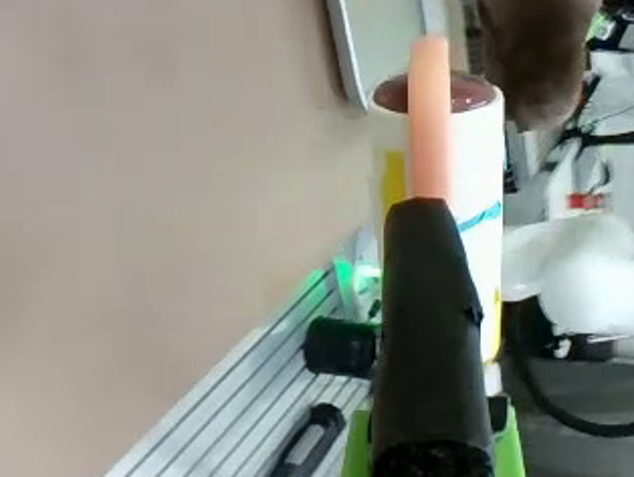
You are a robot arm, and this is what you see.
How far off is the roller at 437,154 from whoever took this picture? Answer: about 20.1 centimeters
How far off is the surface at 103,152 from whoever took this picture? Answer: about 47.6 centimeters
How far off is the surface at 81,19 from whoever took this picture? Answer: about 45.0 centimeters
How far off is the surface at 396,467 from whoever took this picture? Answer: about 10.8 centimeters
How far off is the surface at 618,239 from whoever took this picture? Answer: about 96.3 centimeters
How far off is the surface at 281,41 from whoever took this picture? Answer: about 65.4 centimeters
